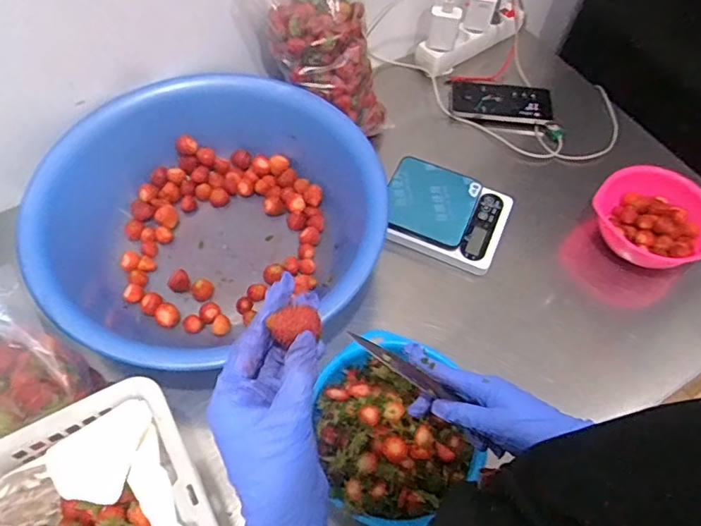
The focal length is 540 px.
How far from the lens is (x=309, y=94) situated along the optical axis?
0.731m

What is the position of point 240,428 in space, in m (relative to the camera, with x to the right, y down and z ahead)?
(-0.059, 0.090, 0.293)

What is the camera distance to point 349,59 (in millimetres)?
727

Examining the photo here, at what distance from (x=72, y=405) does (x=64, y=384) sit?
0.063 feet

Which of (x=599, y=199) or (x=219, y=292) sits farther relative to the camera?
(x=599, y=199)

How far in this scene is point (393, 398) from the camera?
1.825ft

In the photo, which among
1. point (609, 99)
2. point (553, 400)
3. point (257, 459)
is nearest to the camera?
point (257, 459)

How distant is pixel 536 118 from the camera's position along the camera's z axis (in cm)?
89.0

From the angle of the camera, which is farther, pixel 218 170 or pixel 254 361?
pixel 218 170

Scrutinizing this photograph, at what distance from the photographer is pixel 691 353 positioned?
28.16 inches

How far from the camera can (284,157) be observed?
2.546ft

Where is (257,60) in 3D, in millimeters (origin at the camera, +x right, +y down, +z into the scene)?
(-133, -291, 774)

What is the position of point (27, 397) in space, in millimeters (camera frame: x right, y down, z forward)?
(-270, 112, 451)

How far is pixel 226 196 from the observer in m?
0.761

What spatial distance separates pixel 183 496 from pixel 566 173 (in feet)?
2.324

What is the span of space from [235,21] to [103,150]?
0.816 ft

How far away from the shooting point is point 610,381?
683mm

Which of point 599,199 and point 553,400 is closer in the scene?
point 553,400

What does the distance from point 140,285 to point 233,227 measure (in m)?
0.144

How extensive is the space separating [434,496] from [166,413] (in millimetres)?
264

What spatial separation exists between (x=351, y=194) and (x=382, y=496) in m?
0.382

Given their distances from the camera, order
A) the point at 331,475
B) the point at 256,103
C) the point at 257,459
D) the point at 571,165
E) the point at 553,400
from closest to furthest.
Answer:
the point at 257,459 → the point at 331,475 → the point at 553,400 → the point at 256,103 → the point at 571,165

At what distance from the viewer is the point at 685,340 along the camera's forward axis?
2.434 feet
